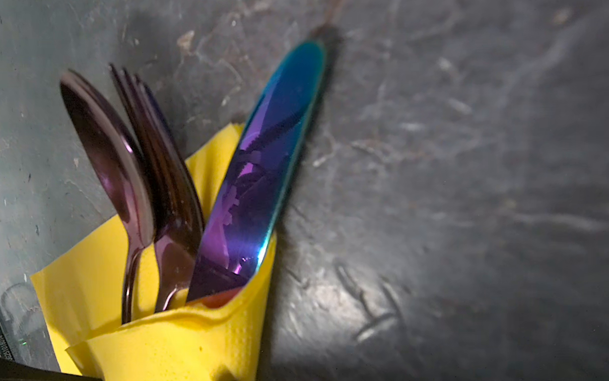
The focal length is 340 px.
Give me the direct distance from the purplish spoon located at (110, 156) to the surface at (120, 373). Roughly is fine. 9 centimetres
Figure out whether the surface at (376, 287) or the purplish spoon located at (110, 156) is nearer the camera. the surface at (376, 287)
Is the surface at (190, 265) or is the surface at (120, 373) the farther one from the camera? the surface at (120, 373)
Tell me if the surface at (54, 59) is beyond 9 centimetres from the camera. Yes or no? yes
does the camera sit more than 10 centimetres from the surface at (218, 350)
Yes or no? no
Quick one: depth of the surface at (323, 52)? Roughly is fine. 6 centimetres
